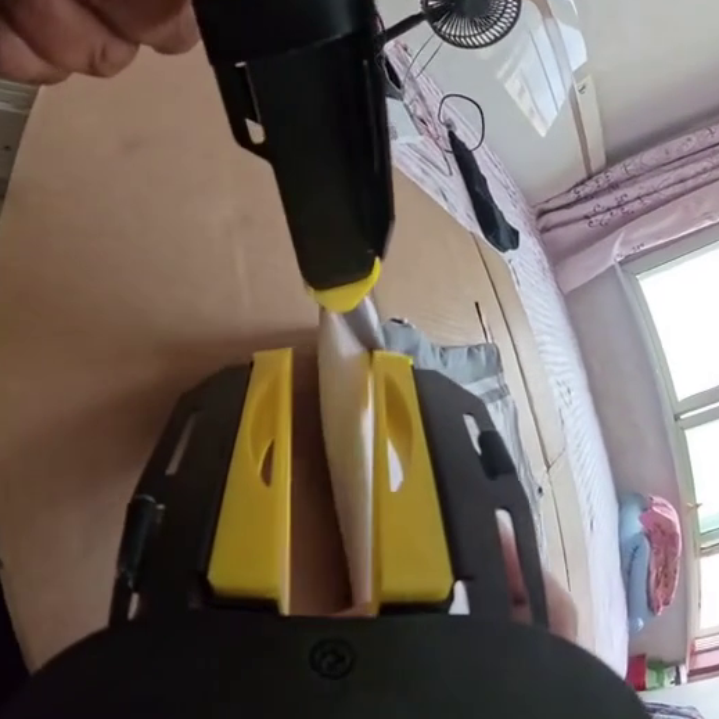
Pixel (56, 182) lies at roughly 19.1 centimetres from the camera.
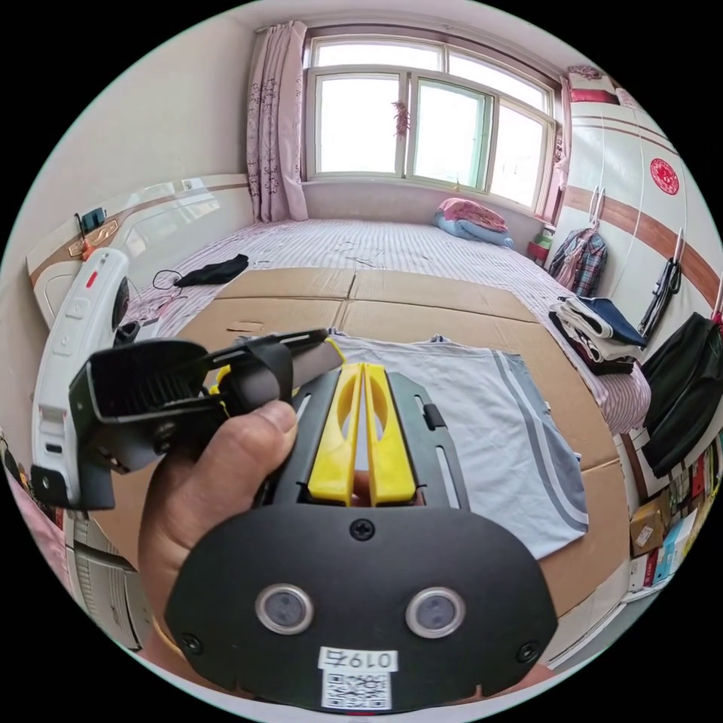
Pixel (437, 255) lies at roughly 129.6 centimetres from the camera.
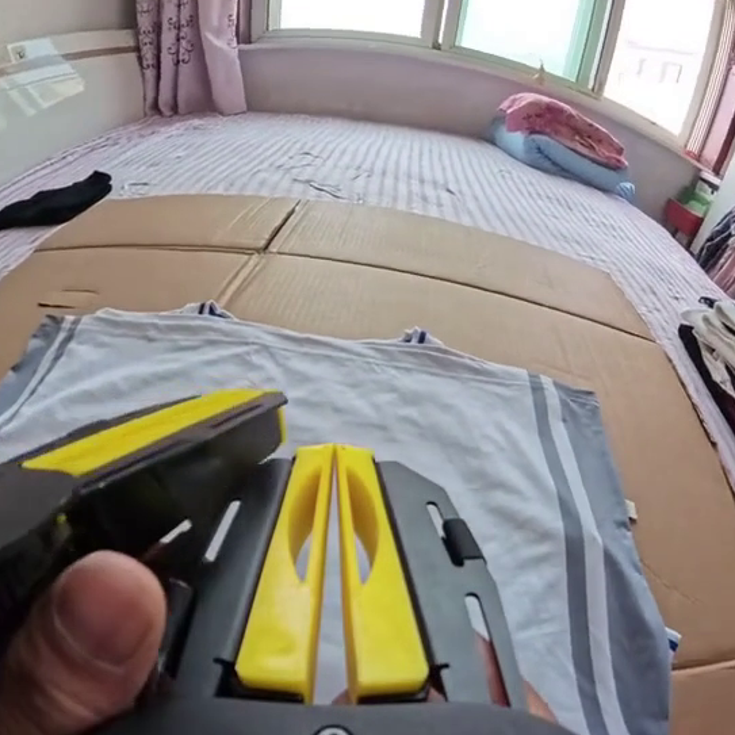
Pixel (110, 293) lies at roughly 57.2 centimetres from the camera.
